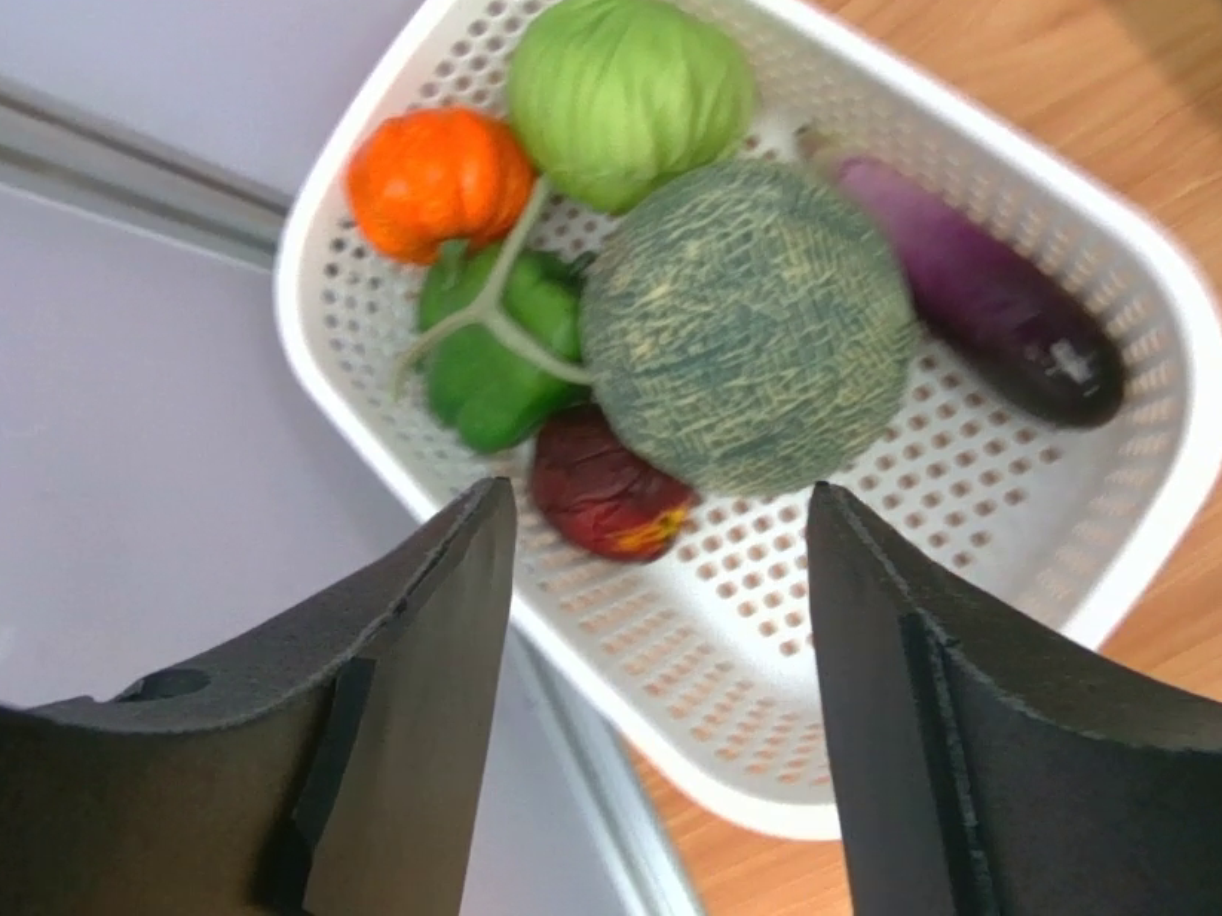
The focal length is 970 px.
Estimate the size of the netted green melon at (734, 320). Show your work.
True span: about 12.1 cm
Edge pixels: (612, 235), (883, 425)
Span in the image = sqrt((883 - 612)^2 + (425 - 235)^2) = 331 px
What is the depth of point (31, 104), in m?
0.387
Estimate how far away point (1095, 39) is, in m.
0.393
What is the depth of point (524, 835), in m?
0.413
